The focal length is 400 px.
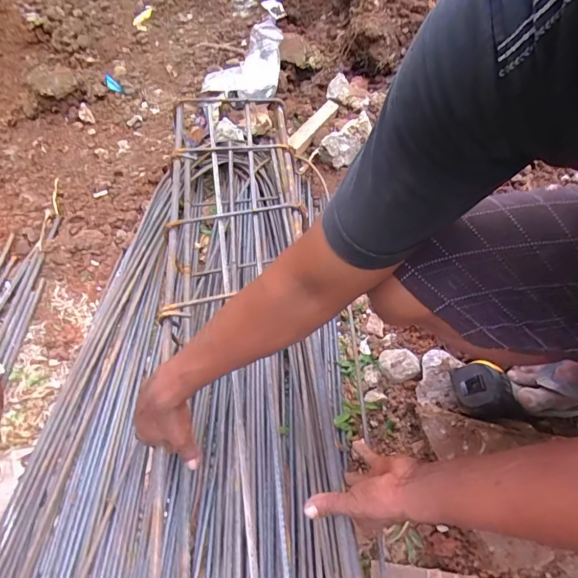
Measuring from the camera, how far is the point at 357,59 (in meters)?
1.002

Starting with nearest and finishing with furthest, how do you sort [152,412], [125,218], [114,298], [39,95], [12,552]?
[152,412] → [12,552] → [114,298] → [125,218] → [39,95]

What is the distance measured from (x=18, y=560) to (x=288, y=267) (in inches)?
21.87

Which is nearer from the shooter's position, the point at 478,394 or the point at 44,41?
the point at 478,394

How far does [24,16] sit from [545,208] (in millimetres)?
1347

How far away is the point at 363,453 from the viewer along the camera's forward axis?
508 mm

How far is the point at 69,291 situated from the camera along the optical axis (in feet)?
2.611

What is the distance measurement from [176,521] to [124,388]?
22.9 centimetres

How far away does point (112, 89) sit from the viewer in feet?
3.386

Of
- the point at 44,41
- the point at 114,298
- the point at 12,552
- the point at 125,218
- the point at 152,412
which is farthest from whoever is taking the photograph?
the point at 44,41

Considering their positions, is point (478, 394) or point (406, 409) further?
point (406, 409)

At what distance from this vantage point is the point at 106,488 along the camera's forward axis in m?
0.569

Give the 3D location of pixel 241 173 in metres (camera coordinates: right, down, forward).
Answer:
(-0.110, -0.270, 0.924)

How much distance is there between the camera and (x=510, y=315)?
0.359m

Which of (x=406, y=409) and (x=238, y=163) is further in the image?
(x=238, y=163)

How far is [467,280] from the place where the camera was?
355 millimetres

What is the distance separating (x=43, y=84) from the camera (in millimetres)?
946

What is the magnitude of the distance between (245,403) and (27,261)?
1.834 ft

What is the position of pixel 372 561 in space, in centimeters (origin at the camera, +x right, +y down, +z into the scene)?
(11.4, 37.4, 54.3)

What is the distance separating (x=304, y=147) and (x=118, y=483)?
0.781 m

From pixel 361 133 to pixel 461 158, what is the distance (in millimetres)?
723

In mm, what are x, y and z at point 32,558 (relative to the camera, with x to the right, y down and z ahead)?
(-349, 366, 539)

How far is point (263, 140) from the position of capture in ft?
3.324
